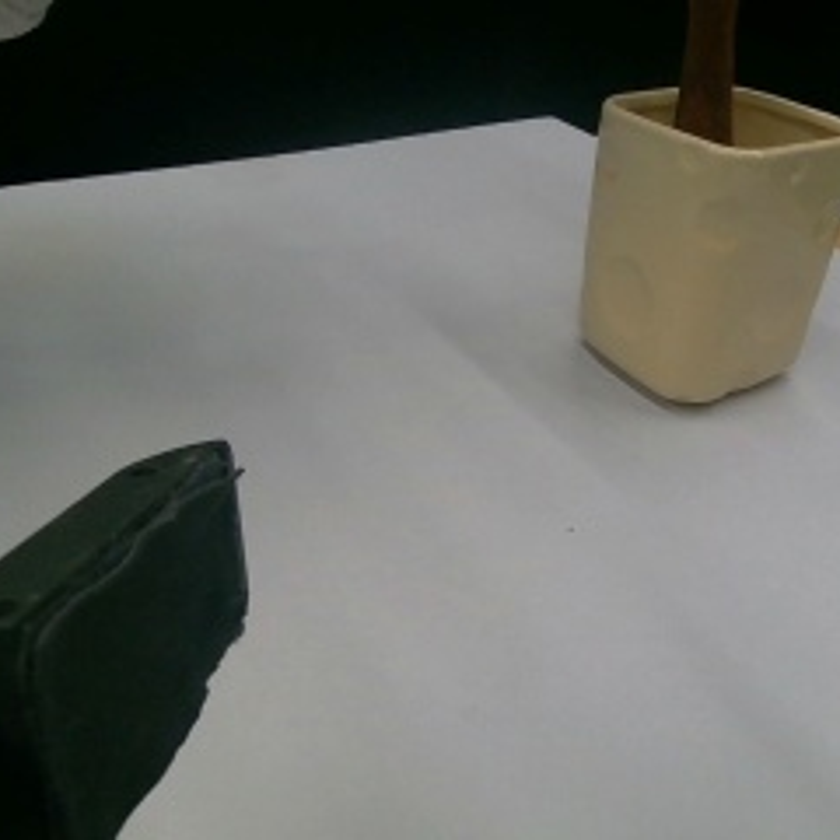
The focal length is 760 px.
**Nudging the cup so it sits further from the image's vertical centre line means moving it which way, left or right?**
right

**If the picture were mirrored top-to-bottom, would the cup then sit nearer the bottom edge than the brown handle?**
no

